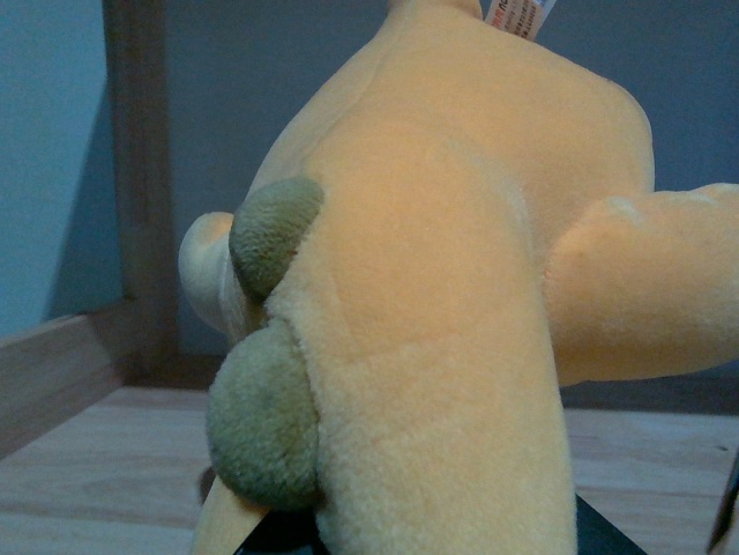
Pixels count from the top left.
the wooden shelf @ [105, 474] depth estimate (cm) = 28.0
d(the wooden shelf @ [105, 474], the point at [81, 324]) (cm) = 12.9
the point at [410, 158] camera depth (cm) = 7.5
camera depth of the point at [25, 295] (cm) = 52.7
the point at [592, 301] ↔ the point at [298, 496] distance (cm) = 7.5
